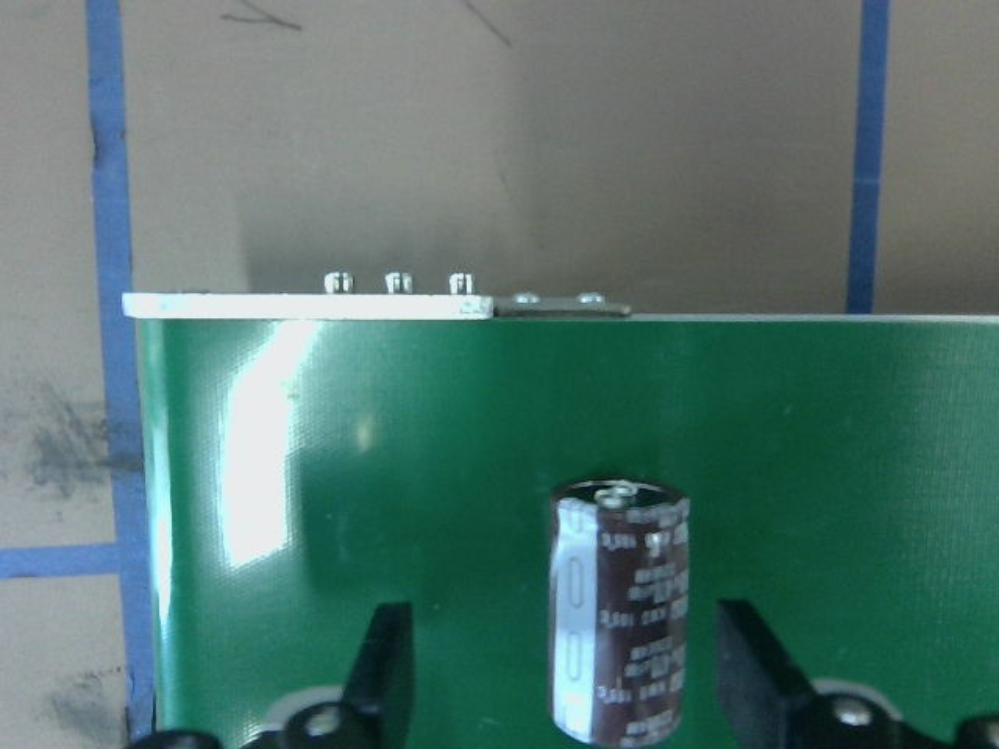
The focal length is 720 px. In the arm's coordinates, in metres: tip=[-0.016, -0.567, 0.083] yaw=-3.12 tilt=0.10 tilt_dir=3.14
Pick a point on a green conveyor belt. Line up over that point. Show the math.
Green conveyor belt: pixel (391, 467)
Where the gripper would land: (559, 636)
Gap right in the image: about -0.036 m
Gap up in the image: about 0.036 m
Image right, in the arm's axes = (cos(yaw), sin(yaw)) = (cos(-3.12), sin(-3.12)) = (-1.000, -0.022)
Image up, in the arm's axes = (-sin(yaw), cos(yaw)) = (0.022, -1.000)
Move = gap right * image right + gap up * image up = -0.036 * (-1.000, -0.022) + 0.036 * (0.022, -1.000) = (0.037, -0.035) m
New position = tip + move = (-0.016, -0.567) + (0.037, -0.035) = (0.021, -0.602) m
Distance to move = sqrt(0.037^2 + (-0.035)^2) = 0.051 m
Lined up already (within 0.02 m)? 0.051 >= 0.02, so no
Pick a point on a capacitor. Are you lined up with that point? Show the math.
Capacitor: pixel (620, 610)
Where the gripper would land: (559, 636)
Gap right in the image: about 0.012 m
Gap up in the image: about 0.008 m
Image right, in the arm's axes = (cos(yaw), sin(yaw)) = (cos(-3.12), sin(-3.12)) = (-1.000, -0.022)
Image up, in the arm's axes = (-sin(yaw), cos(yaw)) = (0.022, -1.000)
Move = gap right * image right + gap up * image up = 0.012 * (-1.000, -0.022) + 0.008 * (0.022, -1.000) = (-0.012, -0.008) m
New position = tip + move = (-0.016, -0.567) + (-0.012, -0.008) = (-0.028, -0.575) m
Distance to move = sqrt((-0.012)^2 + (-0.008)^2) = 0.014 m
Lined up (within 0.02 m)? 0.014 < 0.02, so yes
